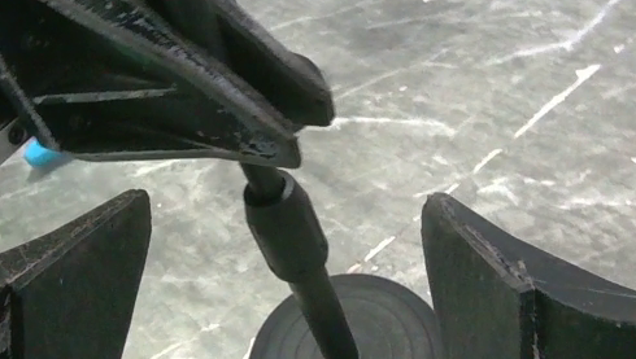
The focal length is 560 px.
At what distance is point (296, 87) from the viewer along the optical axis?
159 mm

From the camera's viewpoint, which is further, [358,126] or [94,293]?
[358,126]

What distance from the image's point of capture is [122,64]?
15.5 cm

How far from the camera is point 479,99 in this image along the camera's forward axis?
1.388ft

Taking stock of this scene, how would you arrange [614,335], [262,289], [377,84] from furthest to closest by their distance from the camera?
[377,84] > [262,289] > [614,335]

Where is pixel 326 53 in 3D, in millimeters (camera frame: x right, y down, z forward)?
(7, -116, 508)

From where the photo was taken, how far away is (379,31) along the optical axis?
0.513 m

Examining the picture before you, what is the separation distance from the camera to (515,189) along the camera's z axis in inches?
14.17

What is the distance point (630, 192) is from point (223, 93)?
287mm

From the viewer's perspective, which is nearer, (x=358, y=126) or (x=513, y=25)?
(x=358, y=126)

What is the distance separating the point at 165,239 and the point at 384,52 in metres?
0.244

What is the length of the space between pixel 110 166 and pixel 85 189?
0.093ft

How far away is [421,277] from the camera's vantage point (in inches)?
13.11

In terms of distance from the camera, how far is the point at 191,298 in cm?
36.0

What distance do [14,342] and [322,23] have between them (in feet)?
1.633

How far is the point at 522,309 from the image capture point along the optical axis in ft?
0.271

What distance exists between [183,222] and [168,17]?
0.279 meters

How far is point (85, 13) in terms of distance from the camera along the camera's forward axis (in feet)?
0.439

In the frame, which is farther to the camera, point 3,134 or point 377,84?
point 377,84

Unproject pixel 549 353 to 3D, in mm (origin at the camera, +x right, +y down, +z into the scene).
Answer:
(30, 22, 74)

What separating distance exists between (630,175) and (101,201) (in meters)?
0.374

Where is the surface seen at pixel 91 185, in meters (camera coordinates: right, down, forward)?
(-0.185, 0.005, 0.456)

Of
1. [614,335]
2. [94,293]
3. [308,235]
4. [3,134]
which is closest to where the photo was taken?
[614,335]
